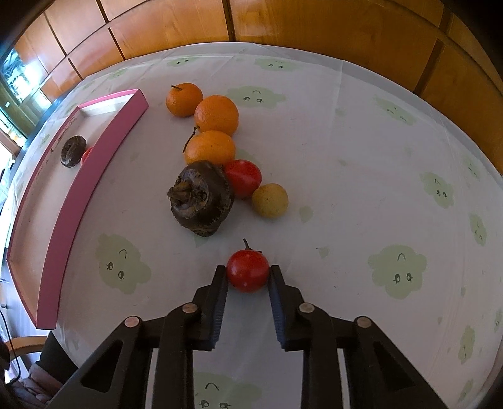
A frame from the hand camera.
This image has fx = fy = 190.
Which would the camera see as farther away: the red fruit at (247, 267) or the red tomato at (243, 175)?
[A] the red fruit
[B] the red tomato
B
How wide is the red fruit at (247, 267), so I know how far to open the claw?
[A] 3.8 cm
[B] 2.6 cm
B
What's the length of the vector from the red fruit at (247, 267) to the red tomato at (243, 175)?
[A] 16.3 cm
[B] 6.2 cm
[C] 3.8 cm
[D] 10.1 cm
B
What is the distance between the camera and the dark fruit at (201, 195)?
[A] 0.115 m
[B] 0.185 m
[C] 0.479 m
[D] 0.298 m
A
